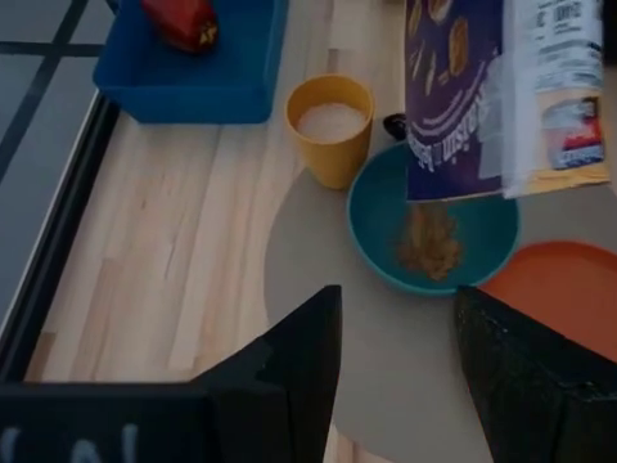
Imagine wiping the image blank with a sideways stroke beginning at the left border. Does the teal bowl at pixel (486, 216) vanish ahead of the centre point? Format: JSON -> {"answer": "no"}
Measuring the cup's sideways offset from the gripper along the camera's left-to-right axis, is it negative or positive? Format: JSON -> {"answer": "negative"}
